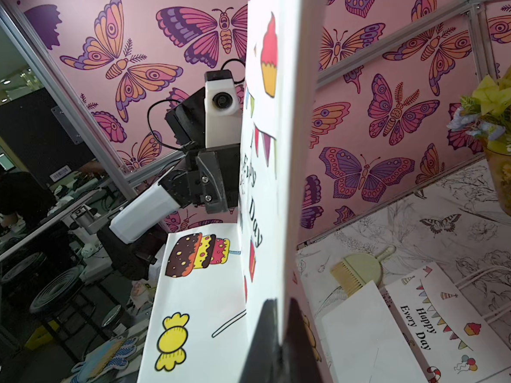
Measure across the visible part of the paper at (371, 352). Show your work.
Actual size ≈ 13.7 cm
Opposite edges: (336, 373), (402, 336)
Apparent size = sqrt((402 - 336)^2 + (373 - 336)^2) = 76 px
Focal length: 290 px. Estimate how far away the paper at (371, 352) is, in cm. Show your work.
Distance = focal length * actual size / apparent size = 290 * 13.7 / 76 = 52.3 cm
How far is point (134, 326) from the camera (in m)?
0.881
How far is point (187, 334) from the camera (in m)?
0.183
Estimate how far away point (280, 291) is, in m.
0.080
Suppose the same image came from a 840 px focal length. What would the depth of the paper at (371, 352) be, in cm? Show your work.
Distance = focal length * actual size / apparent size = 840 * 13.7 / 76 = 151.4 cm
